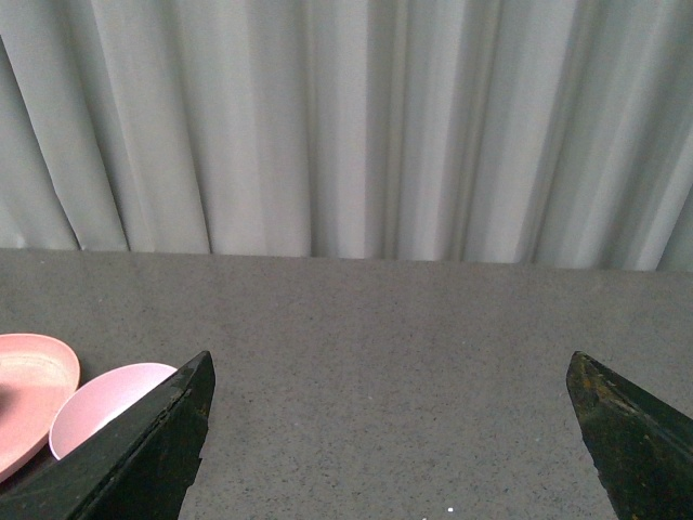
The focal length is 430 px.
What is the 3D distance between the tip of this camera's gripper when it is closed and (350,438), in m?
0.357

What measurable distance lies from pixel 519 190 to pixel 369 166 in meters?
0.239

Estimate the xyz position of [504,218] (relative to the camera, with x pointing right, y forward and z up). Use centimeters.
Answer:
(25.9, 71.1, 7.8)

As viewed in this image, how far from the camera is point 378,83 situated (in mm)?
611

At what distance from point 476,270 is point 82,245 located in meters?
0.681

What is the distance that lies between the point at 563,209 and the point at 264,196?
1.612ft

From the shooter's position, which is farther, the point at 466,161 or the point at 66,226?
the point at 66,226

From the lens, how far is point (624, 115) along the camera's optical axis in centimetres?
60.4

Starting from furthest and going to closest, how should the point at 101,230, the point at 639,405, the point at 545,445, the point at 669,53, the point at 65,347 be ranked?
the point at 101,230, the point at 669,53, the point at 65,347, the point at 545,445, the point at 639,405

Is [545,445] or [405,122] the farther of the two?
[405,122]

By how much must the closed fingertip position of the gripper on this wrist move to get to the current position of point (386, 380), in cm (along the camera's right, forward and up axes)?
(3.6, 39.2, -10.9)

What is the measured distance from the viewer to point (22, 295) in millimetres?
640

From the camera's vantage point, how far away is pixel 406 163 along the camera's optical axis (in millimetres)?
688

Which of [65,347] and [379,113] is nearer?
[65,347]

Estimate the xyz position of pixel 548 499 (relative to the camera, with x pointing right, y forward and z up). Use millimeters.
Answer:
(175, 371, -204)

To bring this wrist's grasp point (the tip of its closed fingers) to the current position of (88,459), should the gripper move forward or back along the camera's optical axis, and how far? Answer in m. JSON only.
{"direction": "back", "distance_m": 0.035}

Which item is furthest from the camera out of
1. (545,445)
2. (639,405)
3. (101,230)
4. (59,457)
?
(101,230)

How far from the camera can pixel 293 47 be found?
1.915ft

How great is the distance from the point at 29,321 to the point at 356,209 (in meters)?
0.496

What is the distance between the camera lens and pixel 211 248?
76.4cm

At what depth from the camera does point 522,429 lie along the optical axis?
1.425 feet

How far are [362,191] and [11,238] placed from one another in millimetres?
629

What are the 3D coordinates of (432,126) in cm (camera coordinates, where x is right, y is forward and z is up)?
(12.7, 64.1, 20.7)

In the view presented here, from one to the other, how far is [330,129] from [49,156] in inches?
16.91

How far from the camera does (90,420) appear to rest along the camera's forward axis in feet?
1.382

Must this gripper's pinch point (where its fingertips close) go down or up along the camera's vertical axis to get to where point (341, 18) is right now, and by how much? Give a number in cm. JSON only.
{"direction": "up", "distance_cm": 34.7}

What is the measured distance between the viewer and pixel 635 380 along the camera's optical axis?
0.495 meters
